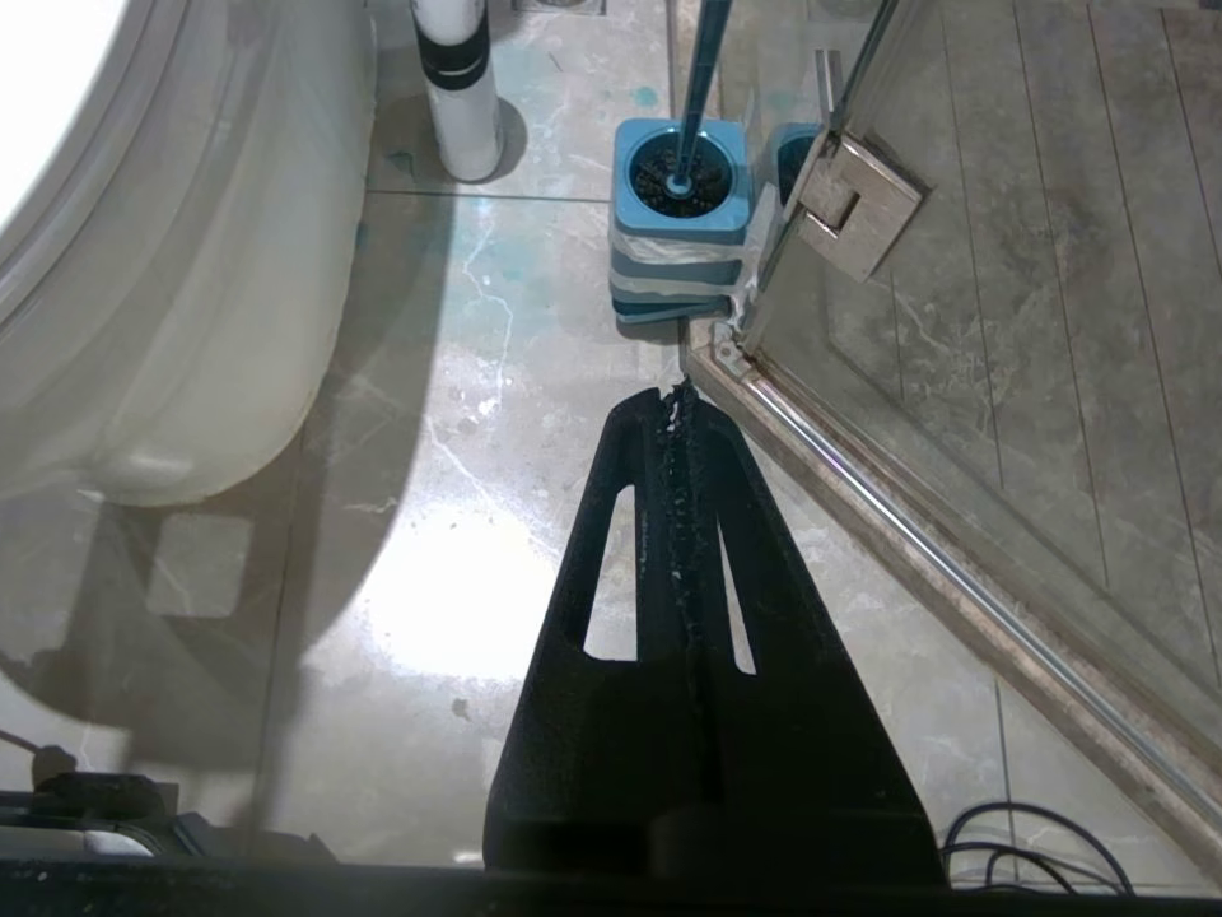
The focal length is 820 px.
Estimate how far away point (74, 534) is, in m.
0.682
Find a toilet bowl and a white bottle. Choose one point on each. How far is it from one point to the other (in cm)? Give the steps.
Toilet bowl: pixel (66, 167), depth ≈ 23.8 cm
White bottle: pixel (474, 131), depth ≈ 72.1 cm
Offset across the image ≈ 20.8 cm
Depth offset = 72.1 - 23.8 = 48.3 cm
Straight-line distance = √(offset across the image² + depth offset²) = √(20.8² + 48.3²) = 52.6 cm
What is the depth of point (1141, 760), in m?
0.580
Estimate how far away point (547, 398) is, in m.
0.714
